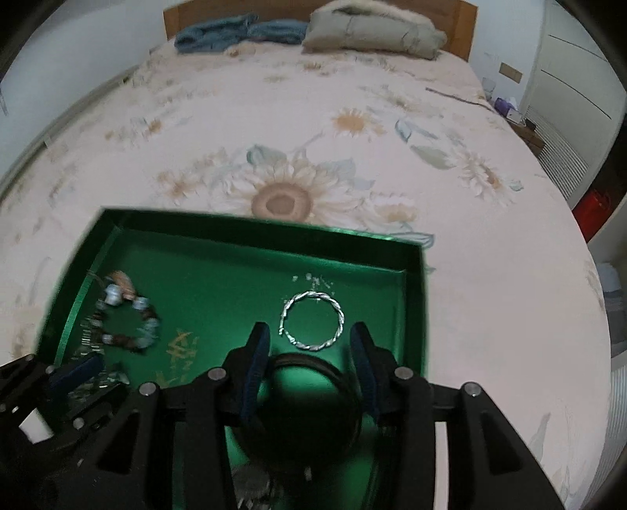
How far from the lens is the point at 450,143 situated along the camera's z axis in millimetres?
290

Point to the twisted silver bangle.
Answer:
[312,326]

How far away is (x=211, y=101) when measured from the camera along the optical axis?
1.232ft

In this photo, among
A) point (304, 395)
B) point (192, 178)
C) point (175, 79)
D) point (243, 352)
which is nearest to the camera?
point (243, 352)

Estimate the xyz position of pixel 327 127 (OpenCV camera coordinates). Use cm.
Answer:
(2.2, -18.3, 28.7)

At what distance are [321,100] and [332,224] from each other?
303mm

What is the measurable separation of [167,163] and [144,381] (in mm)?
261

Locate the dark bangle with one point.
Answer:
(337, 377)

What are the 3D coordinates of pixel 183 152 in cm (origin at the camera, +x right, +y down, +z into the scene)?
(-17.1, -14.9, 26.6)

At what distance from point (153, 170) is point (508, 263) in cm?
42.1

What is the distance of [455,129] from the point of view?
0.325 meters

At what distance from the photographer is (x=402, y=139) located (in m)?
0.278

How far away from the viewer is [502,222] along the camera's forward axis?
0.204 m

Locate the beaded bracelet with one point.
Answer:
(125, 318)

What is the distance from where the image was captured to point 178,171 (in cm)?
24.1

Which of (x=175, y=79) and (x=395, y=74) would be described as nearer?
(x=395, y=74)

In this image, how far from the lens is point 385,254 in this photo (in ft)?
0.519

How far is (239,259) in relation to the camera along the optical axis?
0.177 m

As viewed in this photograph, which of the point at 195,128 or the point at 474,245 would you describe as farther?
the point at 195,128

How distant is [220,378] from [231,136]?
12.12 inches
